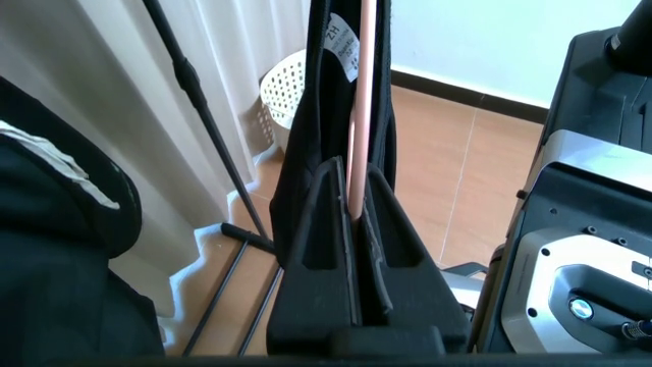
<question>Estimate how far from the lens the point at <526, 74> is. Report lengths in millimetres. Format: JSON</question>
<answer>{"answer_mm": 1346}</answer>
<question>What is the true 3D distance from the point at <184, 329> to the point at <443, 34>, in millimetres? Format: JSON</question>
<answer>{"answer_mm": 1517}</answer>
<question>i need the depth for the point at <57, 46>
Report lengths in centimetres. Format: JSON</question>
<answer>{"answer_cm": 55.9}</answer>
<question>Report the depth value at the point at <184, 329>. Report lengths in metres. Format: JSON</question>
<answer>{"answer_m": 1.108}</answer>
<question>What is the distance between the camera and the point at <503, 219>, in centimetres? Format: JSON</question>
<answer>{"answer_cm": 124.7}</answer>
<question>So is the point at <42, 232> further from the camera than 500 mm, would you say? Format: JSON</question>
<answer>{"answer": false}</answer>
